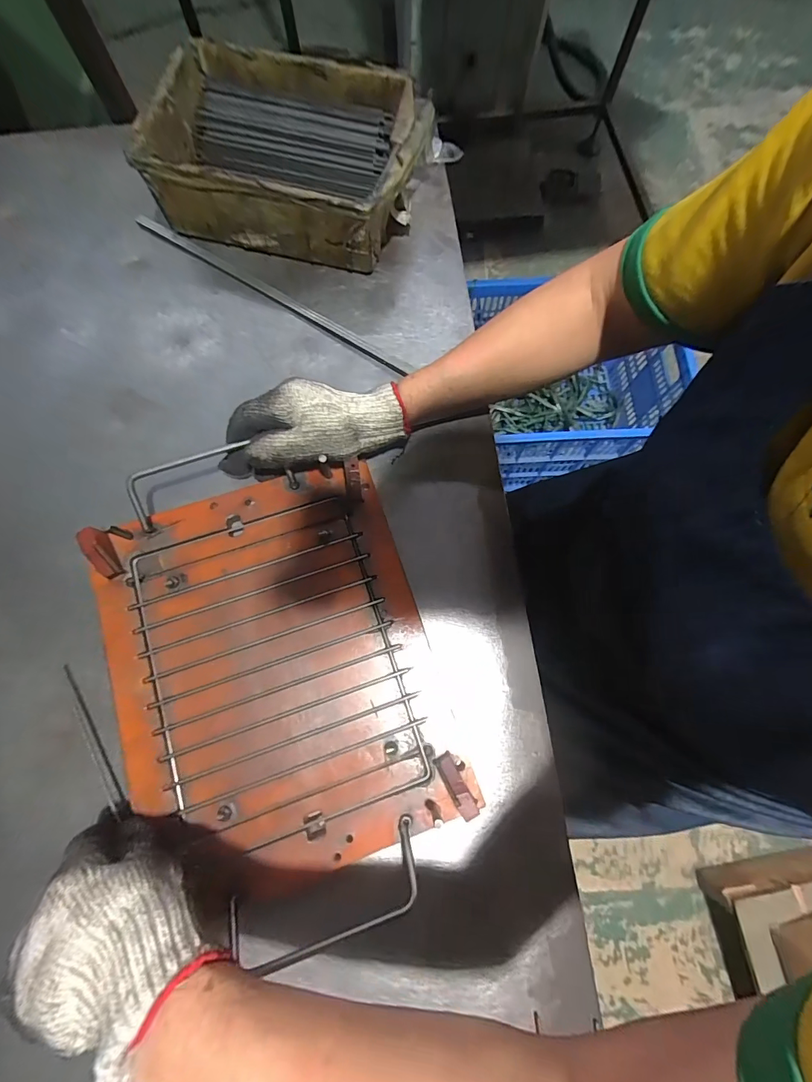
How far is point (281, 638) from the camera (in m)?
0.321
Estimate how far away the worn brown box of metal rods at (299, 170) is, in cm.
42.4
